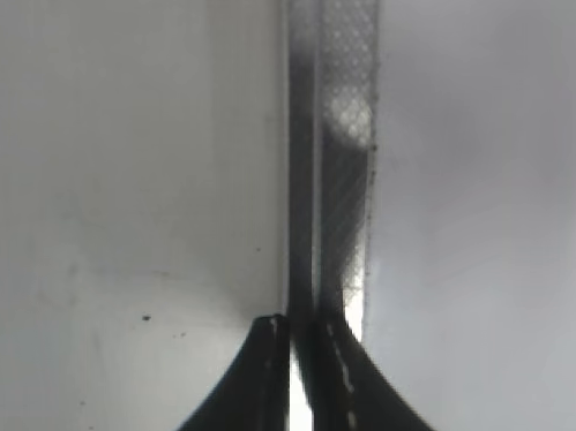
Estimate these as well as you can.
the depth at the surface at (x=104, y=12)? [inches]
4.0 inches.
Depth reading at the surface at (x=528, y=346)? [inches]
5.1 inches.
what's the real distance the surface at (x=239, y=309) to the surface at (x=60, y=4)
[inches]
2.7 inches.
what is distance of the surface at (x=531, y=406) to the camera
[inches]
5.3 inches.
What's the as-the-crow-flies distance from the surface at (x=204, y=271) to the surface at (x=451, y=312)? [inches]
2.1 inches.
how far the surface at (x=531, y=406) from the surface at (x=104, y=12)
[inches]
4.9 inches.
